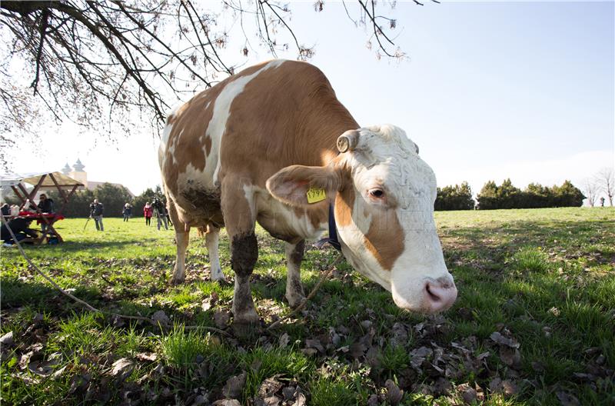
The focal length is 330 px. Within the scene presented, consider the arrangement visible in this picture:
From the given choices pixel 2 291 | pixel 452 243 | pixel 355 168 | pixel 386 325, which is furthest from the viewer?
pixel 452 243

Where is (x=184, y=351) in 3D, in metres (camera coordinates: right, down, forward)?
(-0.83, 1.01, 2.22)

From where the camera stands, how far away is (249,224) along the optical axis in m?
3.01

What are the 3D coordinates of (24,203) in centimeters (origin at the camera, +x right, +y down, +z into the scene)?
(-1038, 1, 1205)

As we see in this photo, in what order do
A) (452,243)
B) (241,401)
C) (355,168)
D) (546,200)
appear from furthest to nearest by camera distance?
(546,200) → (452,243) → (355,168) → (241,401)

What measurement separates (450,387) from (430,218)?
102cm

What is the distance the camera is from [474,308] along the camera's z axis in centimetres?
307

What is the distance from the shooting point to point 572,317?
107 inches

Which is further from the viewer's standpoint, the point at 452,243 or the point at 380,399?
the point at 452,243

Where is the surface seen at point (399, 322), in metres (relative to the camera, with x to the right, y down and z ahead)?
(0.78, 1.02, 2.79)

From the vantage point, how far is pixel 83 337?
8.02 feet

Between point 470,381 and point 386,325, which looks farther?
point 386,325

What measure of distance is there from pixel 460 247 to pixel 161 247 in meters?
7.67

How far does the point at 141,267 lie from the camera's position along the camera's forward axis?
606cm

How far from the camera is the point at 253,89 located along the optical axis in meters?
3.34

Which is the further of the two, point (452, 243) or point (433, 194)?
point (452, 243)

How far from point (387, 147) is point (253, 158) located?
133 centimetres

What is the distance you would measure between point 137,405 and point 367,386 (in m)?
1.32

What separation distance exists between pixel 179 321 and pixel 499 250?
227 inches

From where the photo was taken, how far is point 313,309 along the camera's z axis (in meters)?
3.26

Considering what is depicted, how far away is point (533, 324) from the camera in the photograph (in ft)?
8.63

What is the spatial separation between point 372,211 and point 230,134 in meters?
1.70

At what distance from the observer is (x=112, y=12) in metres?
5.74
